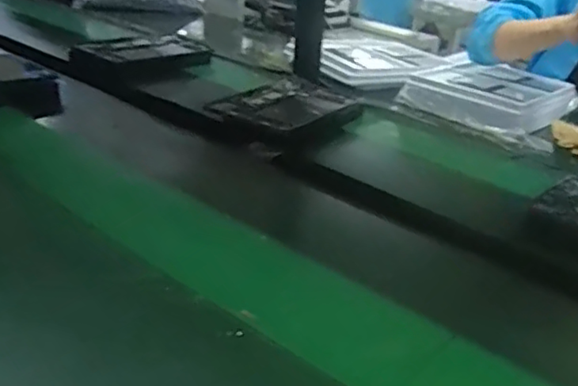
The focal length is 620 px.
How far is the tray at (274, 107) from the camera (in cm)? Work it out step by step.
Endpoints: (206, 109), (362, 106)
Actual size ≈ 27.6 cm
Size in the image = √((362 - 206)² + (109 - 106)²) = 156 px
Depth = focal length × actual size / size in the image = 620 × 27.6 / 156 = 109.7 cm
